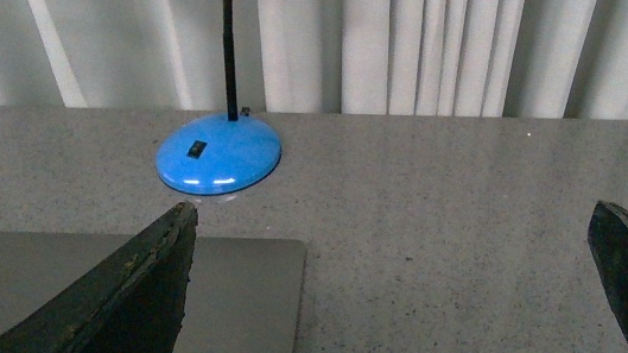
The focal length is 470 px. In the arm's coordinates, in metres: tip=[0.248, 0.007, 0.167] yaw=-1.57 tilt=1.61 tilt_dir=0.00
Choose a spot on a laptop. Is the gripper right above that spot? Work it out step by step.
Laptop: pixel (245, 301)
Where the gripper would land: below the picture
Offset right in the picture ≈ -0.092 m
Offset up in the picture ≈ 0.180 m
Picture right, in the arm's axes = (cos(yaw), sin(yaw)) = (cos(-1.57), sin(-1.57)) = (0.001, -1.000)
Picture up, in the arm's axes = (-sin(yaw), cos(yaw)) = (1.000, 0.001)
Move = offset right * picture right + offset up * picture up = -0.092 * (0.001, -1.000) + 0.180 * (1.000, 0.001) = (0.180, 0.092) m
New position = tip + move = (0.248, 0.007) + (0.180, 0.092) = (0.428, 0.099) m
Length of the move = sqrt(0.180^2 + 0.092^2) = 0.202 m
Lined up (within 0.02 m)? 0.202 >= 0.02, so no
